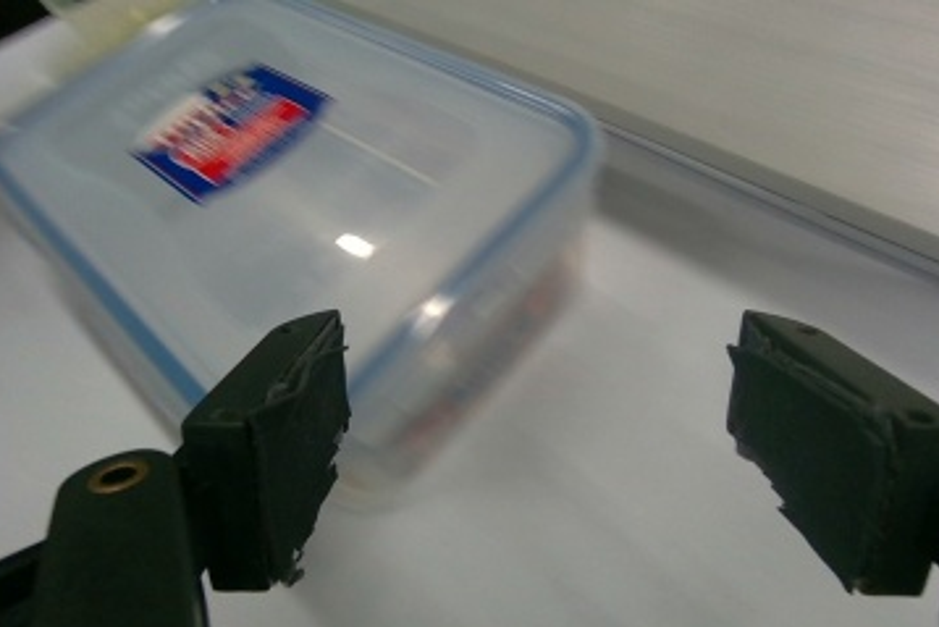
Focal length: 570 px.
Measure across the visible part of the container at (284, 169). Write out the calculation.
Physical size ≈ 20.2 cm
Edge pixels: (11, 123), (538, 325)
Apparent size = sqrt((538 - 11)^2 + (325 - 123)^2) = 564 px
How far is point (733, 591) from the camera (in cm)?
14.8
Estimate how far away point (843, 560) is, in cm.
7.3
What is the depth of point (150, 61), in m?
0.21
